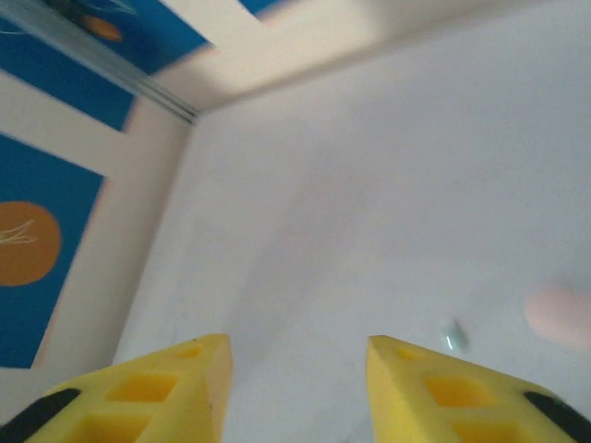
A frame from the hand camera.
Prompt: What's the camera depth reading for the spot at pixel (22, 209)? Answer in a sentence.
Response: The depth at the spot at pixel (22, 209) is 69.2 centimeters.

Prompt: Could you estimate how far the pink case seen at (559, 315) is from the camera? Answer in a sentence.
Response: The depth at the pink case seen at (559, 315) is 29.9 centimeters.

Prompt: Camera-to-spot at pixel (204, 63) range? Answer in a sentence.
Response: In camera coordinates, the spot at pixel (204, 63) has a depth of 73.2 centimeters.

